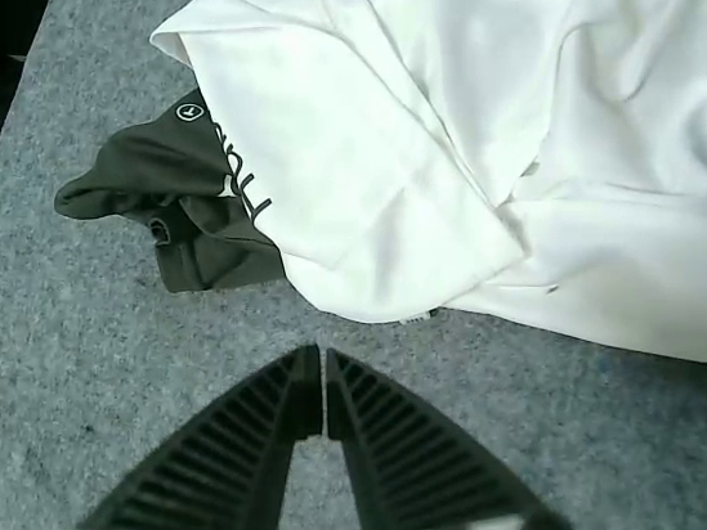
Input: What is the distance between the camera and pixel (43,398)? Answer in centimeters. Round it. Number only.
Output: 32
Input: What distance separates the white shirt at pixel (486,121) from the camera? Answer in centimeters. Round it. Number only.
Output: 21
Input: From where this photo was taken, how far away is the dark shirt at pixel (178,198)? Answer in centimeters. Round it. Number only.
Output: 26
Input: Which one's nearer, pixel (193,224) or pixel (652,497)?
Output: pixel (652,497)
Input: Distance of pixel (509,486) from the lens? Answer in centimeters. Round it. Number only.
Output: 9
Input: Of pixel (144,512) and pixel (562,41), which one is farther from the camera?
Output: pixel (562,41)
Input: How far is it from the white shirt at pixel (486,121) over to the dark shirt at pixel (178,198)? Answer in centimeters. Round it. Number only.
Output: 14
